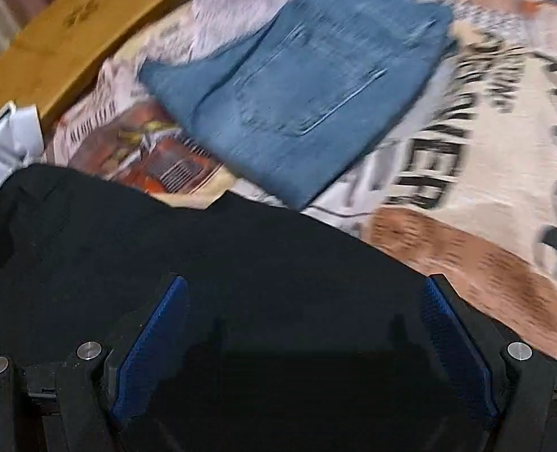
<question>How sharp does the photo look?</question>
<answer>The photo is somewhat soft and blurry, with little fine detail.</answer>
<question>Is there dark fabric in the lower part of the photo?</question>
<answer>Yes, there is.</answer>
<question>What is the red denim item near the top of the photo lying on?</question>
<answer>The denim item is blue, not red, and it is lying on a printed cloth.</answer>
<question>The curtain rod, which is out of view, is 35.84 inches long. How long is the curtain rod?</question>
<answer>The curtain rod is 35.84 inches long.</answer>
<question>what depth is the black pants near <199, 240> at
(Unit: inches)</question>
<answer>8.8 inches</answer>
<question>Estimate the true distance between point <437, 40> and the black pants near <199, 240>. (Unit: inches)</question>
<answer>11.7 inches</answer>
